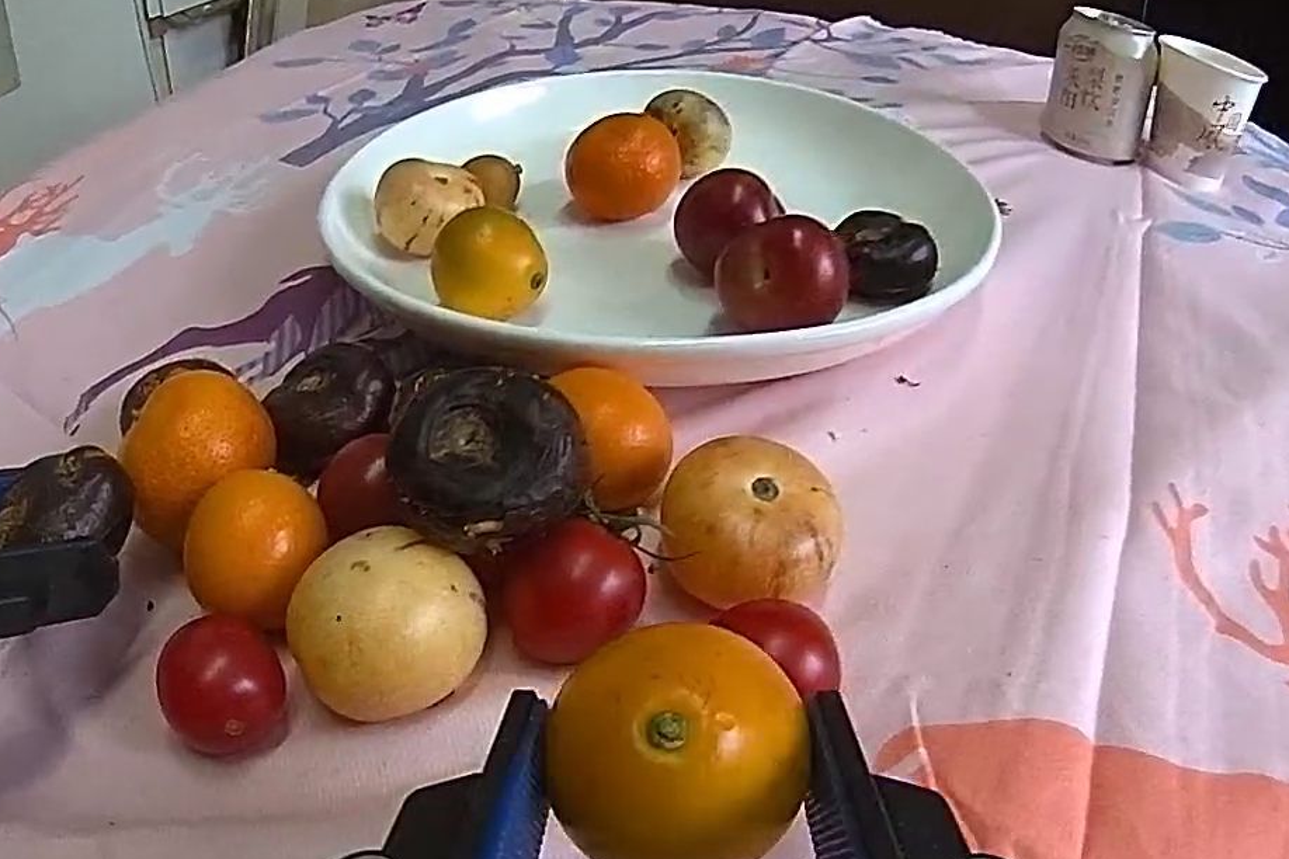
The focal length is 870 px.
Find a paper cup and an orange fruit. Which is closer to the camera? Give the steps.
Paper cup: at (1208, 94), depth ≈ 39.8 cm
Orange fruit: at (622, 164), depth ≈ 31.3 cm
Comparison: 31.3 < 39.8
Closer: orange fruit
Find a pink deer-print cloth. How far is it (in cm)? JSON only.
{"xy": [1223, 595], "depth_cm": 20.3}
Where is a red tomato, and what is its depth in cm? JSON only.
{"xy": [218, 666], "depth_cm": 15.7}
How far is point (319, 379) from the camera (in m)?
0.24
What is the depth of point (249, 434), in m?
0.20
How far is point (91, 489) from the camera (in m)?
0.17
